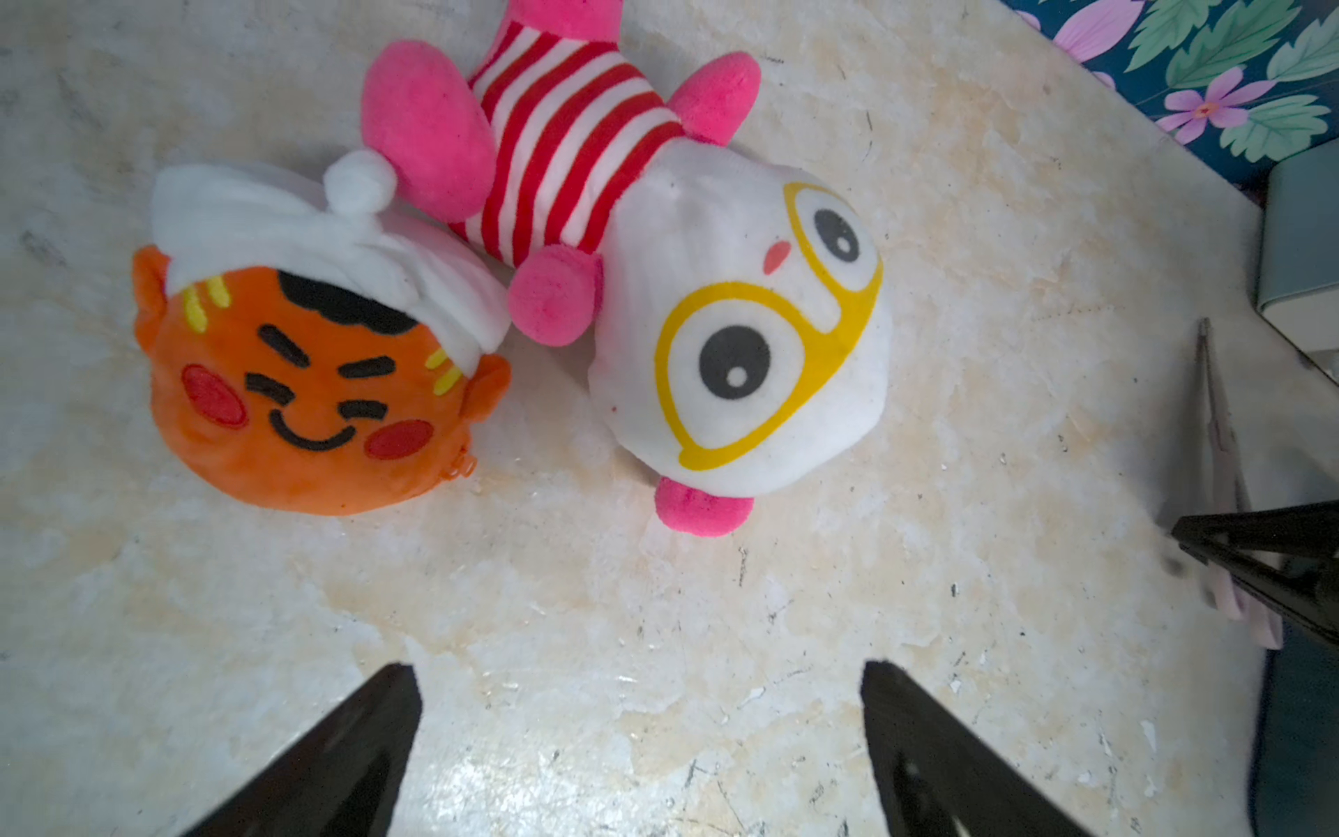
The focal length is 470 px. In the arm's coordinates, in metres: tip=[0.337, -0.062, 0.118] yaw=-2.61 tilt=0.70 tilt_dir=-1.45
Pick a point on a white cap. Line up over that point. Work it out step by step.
White cap: at (252, 217)
Spot straight below the gripper: (569, 593)
Error right in the image ~ -0.092 m
Error up in the image ~ 0.103 m
Image right, in the arm's axes = (cos(yaw), sin(yaw)) = (cos(-2.61), sin(-2.61)) = (-0.862, -0.507)
Image up, in the arm's axes = (-sin(yaw), cos(yaw)) = (0.507, -0.862)
Move = error right * image right + error up * image up = -0.092 * (-0.862, -0.507) + 0.103 * (0.507, -0.862) = (0.132, -0.042) m
New position = tip + move = (0.337, -0.062) + (0.132, -0.042) = (0.469, -0.104) m
Length of the move = sqrt(0.132**2 + (-0.042)**2) = 0.139 m
Already lined up (within 0.02 m)? 0.139 >= 0.02, so no
